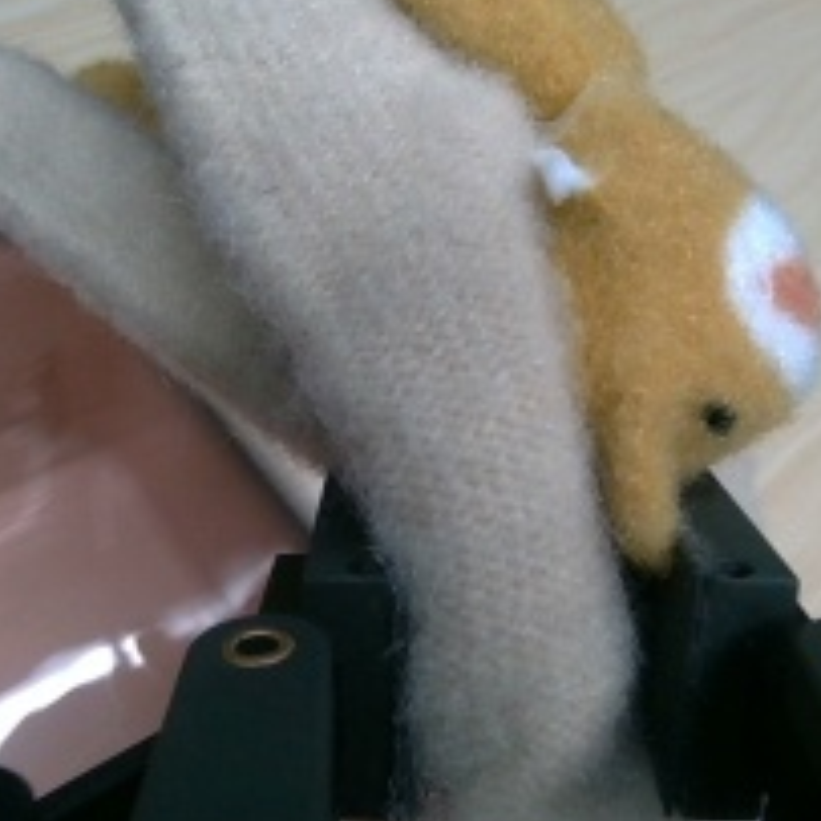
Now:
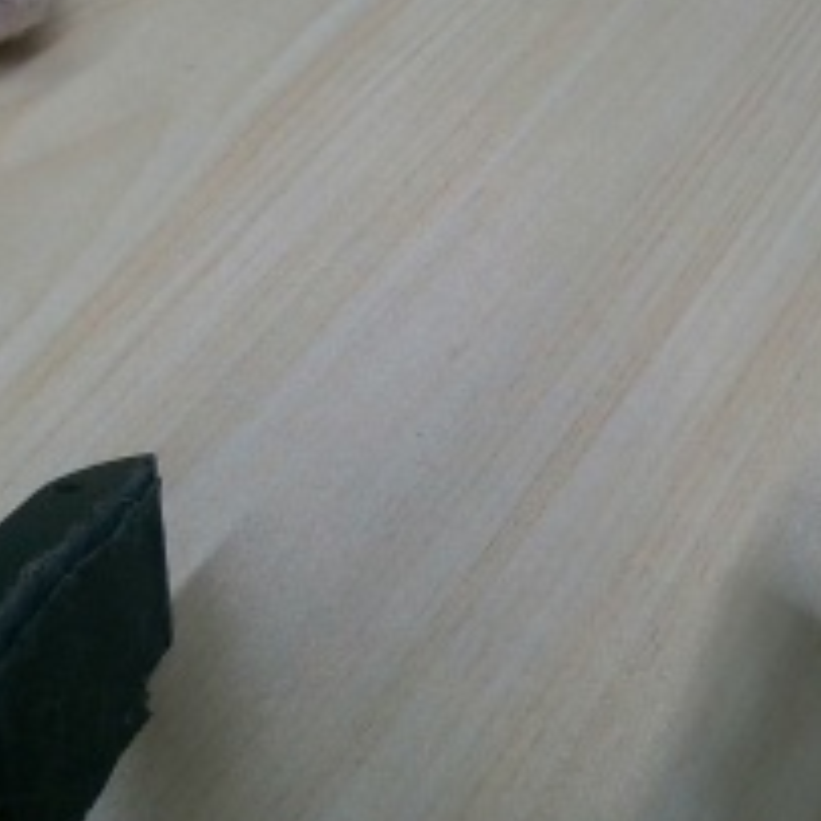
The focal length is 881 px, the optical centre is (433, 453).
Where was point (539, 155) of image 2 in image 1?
out of view
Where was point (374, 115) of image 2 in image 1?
[808, 508]
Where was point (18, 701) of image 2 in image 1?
on the gripper
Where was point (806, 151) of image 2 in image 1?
out of view
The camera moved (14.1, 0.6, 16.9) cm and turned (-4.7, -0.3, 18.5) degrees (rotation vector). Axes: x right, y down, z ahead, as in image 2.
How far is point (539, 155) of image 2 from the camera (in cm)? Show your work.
Match in image 1: out of view, so can't triangulate
Depth by eye ≈ 14.0 cm
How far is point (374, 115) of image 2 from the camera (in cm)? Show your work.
Match in image 1: (808, 508)
Lens distortion: small
With the camera's turn undone = (808, 508) rotated by (4.7, 0.3, -18.5) degrees = (801, 314)
Shift in x = 801 - 374 = 427 px
Pixels from centre = 801 - 433 = 368 px
Depth = (focal length * move right - pixels from centre * move ahead) / shift = (881 * 14.1 - 368 * 16.9) / 427 = (12422.1 - 6219.2) / 427 = 6202.9 / 427 = 14.5 cm
